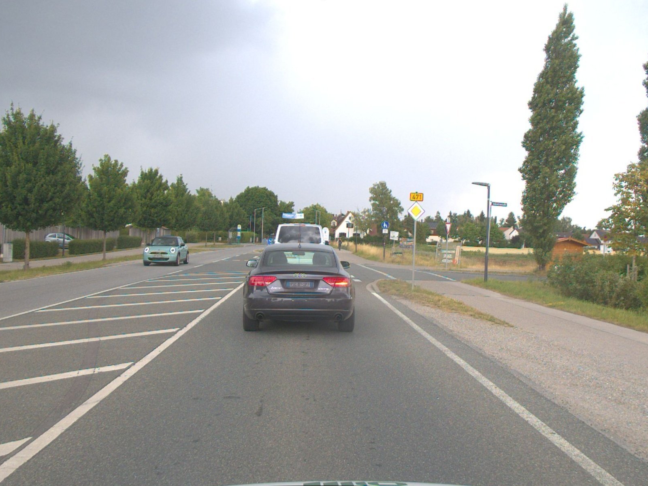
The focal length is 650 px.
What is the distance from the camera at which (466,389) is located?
6734 millimetres

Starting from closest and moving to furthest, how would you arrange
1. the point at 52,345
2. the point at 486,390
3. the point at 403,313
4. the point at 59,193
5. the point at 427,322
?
1. the point at 486,390
2. the point at 52,345
3. the point at 427,322
4. the point at 403,313
5. the point at 59,193

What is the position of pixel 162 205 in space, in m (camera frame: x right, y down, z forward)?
(-13.65, -3.05, 55.28)

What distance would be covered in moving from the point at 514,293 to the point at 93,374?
17635 millimetres

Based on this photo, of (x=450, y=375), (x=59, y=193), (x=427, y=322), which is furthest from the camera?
(x=59, y=193)

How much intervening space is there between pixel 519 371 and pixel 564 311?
1033cm

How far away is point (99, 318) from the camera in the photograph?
1185 cm

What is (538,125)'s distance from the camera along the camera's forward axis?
39.7 metres

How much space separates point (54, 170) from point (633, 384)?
2996 centimetres

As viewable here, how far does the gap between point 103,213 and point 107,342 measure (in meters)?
35.6

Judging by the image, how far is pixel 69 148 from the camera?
32781mm

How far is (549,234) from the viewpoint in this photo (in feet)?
130

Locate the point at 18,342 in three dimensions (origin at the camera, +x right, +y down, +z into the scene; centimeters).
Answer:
(-435, 134, 929)

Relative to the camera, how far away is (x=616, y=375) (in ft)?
27.2

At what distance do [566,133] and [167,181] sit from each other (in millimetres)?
33223

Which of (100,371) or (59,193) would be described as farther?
(59,193)

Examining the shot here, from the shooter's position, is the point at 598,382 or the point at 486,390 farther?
the point at 598,382

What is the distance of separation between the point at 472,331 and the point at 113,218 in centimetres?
3561

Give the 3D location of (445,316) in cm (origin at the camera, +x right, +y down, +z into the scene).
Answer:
(256, 147, 1379)

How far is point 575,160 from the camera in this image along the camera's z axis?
39.5m

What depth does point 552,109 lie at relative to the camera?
133 ft

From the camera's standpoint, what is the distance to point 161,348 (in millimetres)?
8958

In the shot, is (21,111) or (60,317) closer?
(60,317)
